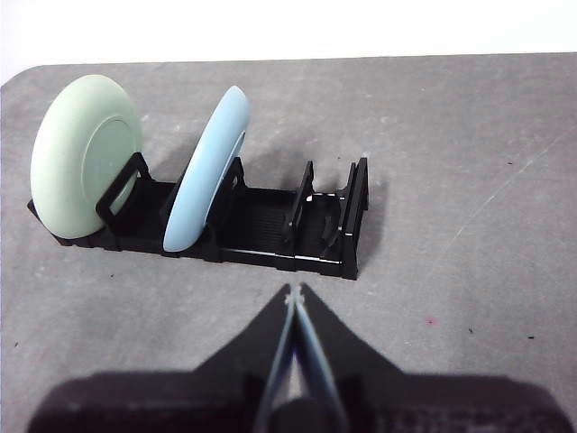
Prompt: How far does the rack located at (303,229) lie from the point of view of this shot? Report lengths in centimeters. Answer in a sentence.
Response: From where the picture was taken, the rack located at (303,229) is about 50.5 cm away.

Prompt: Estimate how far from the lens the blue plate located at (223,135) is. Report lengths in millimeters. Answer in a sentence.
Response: The blue plate located at (223,135) is at a depth of 380 mm.

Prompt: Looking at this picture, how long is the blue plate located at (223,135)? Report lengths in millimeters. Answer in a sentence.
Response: Measured along its longest side, the blue plate located at (223,135) is about 178 mm.

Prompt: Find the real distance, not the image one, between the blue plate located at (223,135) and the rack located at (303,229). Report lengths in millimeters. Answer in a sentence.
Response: The vector from the blue plate located at (223,135) to the rack located at (303,229) has a length of 173 mm.

